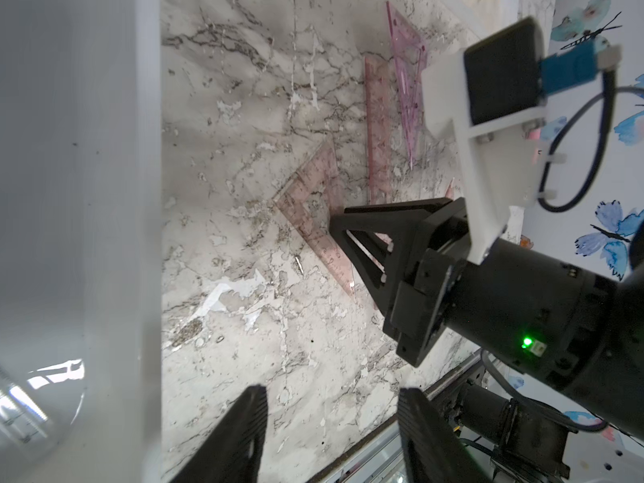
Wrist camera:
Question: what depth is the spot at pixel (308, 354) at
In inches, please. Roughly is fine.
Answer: roughly 9 inches

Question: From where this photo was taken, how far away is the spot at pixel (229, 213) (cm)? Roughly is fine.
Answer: roughly 16 centimetres

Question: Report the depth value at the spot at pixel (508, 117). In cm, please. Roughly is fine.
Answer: roughly 11 centimetres

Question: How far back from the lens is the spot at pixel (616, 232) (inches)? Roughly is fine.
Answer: roughly 20 inches

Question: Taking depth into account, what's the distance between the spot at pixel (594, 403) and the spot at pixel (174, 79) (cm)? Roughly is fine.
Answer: roughly 23 centimetres

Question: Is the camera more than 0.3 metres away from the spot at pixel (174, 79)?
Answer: no

